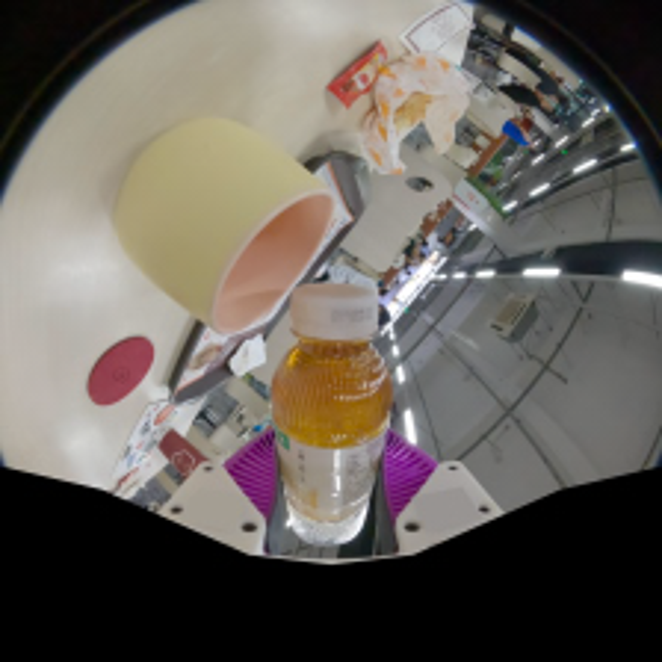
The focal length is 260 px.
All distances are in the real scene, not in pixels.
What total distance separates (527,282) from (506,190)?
3.48m

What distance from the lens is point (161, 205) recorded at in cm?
7.6

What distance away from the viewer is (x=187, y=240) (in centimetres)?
7.8

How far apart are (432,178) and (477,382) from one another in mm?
4908

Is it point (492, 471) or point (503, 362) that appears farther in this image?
point (503, 362)

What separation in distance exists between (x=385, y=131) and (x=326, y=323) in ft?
0.77

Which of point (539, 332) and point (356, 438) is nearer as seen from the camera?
point (356, 438)

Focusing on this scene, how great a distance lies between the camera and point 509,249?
5511 mm

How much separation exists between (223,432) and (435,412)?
416.9 cm

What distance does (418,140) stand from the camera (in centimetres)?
246.6

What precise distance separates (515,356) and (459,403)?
1.47m

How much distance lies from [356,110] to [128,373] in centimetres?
35.4

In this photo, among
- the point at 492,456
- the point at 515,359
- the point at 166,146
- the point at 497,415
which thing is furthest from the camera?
the point at 515,359

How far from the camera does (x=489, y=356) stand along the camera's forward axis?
459.6 centimetres

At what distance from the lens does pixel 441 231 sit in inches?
269.41

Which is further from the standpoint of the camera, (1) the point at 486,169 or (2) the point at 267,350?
(1) the point at 486,169

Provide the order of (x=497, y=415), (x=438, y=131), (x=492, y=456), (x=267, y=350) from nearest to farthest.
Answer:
(x=438, y=131)
(x=267, y=350)
(x=492, y=456)
(x=497, y=415)

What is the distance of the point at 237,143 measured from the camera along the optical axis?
0.264ft

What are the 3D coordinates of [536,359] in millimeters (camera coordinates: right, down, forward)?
(3535, 499, 3366)

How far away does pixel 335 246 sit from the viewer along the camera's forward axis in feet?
1.66

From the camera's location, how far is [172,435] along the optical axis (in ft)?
1.40

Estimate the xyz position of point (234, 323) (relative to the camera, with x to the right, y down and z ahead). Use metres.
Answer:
(-0.049, -0.003, 0.125)

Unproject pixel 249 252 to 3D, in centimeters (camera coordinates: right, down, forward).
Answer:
(-5.0, -4.7, 14.8)
